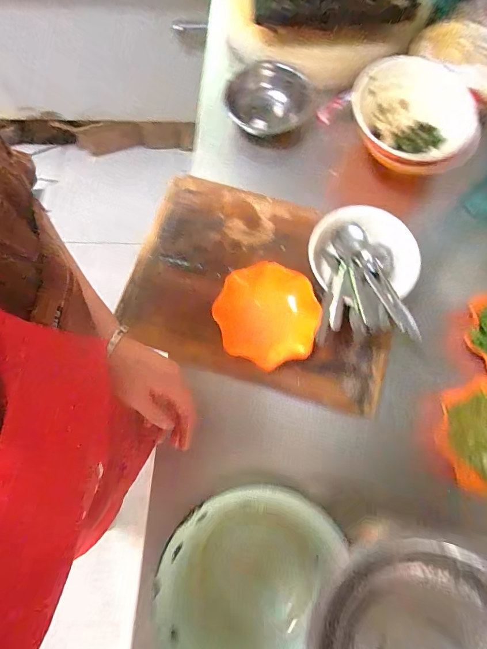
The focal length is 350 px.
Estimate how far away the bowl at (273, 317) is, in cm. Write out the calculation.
Opposite edges: (211, 314), (321, 314)
Actual size ≈ 16.4 cm
Size in the image = 321 - 211 = 110 px
Depth = focal length · actual size / size in the image = 350 · 16.4 / 110 = 52.2 cm
